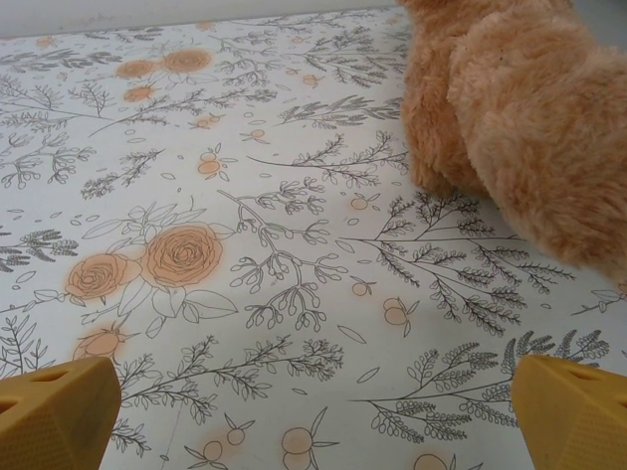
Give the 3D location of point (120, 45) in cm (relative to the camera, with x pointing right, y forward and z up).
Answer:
(-17.0, 34.1, 16.7)

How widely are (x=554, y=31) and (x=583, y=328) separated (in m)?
0.12

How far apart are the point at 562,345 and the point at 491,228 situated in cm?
6.6

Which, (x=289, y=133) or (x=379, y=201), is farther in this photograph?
(x=289, y=133)

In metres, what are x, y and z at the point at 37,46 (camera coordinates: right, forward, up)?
(-0.242, 0.340, 0.166)

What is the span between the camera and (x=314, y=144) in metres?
0.25

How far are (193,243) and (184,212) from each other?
24 mm

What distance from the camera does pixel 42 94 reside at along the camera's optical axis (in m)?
0.29

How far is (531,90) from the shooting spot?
0.13 meters

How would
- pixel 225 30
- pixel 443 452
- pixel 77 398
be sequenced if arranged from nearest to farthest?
pixel 77 398 → pixel 443 452 → pixel 225 30

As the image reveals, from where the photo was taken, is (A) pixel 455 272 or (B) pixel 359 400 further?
(A) pixel 455 272

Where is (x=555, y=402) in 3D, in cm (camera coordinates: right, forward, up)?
(5.0, 8.0, -3.4)

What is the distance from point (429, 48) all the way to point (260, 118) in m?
0.12

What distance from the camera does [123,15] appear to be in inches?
15.18

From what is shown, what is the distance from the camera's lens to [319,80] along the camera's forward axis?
302 mm

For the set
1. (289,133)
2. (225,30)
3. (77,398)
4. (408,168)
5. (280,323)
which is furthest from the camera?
(225,30)

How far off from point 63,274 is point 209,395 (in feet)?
0.33

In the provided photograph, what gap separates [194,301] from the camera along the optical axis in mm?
179

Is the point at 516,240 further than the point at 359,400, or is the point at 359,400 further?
the point at 516,240

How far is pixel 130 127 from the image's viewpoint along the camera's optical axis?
26.5 centimetres

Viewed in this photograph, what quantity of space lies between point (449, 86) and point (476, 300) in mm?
98

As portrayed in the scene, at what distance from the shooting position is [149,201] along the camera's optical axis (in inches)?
8.68

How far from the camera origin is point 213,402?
15.1 cm
